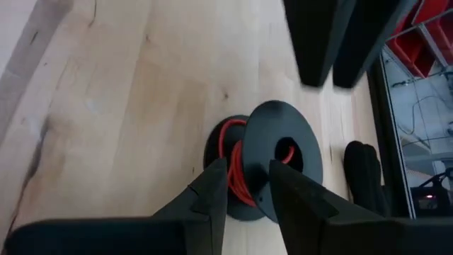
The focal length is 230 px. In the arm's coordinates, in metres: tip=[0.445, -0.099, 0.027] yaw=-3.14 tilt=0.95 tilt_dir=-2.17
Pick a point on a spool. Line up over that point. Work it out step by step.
Spool: at (277, 129)
Spot straight below the gripper: (249, 167)
Offset right in the picture ≈ 0.017 m
Offset up in the picture ≈ 0.022 m
Picture right, in the arm's axes = (cos(yaw), sin(yaw)) = (cos(-3.14), sin(-3.14)) = (-1.000, -0.002)
Picture up, in the arm's axes = (-sin(yaw), cos(yaw)) = (0.002, -1.000)
Move = offset right × picture right + offset up × picture up = 0.017 × (-1.000, -0.002) + 0.022 × (0.002, -1.000) = (-0.017, -0.022) m
Target = tip + move = (0.445, -0.099) + (-0.017, -0.022) = (0.428, -0.121) m
Length of the move = √((-0.017)² + (-0.022)²) = 0.028 m
Lined up before moving (within 0.02 m)? 0.028 ≥ 0.02, so no
